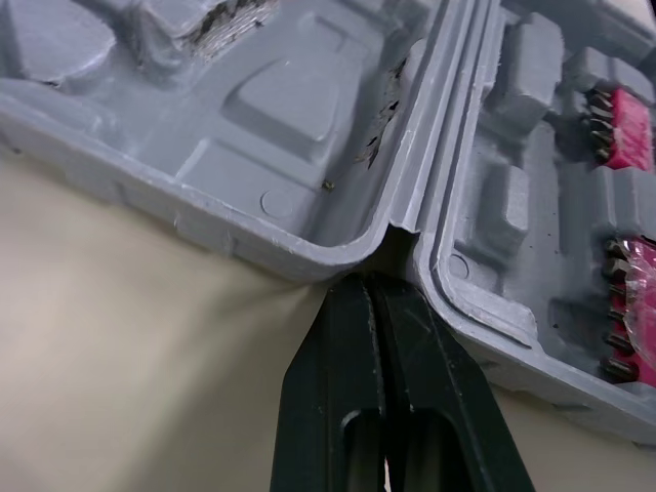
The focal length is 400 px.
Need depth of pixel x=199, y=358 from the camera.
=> Depth: 0.082 meters.
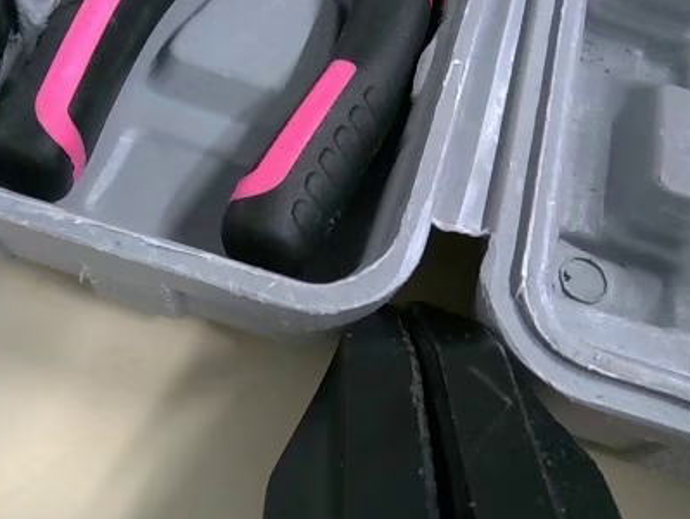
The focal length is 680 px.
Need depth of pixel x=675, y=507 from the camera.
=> Depth: 0.089 meters.
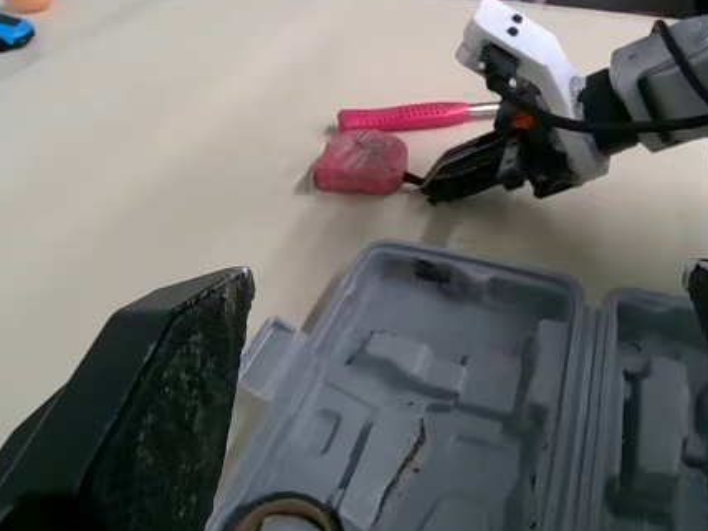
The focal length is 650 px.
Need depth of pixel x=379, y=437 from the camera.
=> Depth: 0.264 meters.
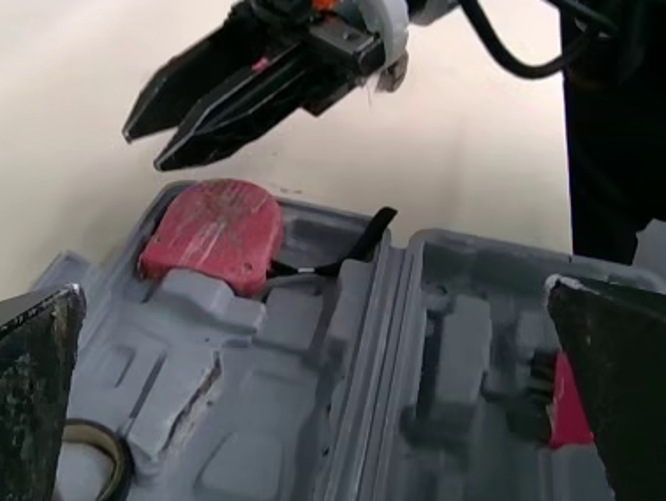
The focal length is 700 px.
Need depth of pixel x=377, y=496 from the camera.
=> Depth: 0.233 meters.
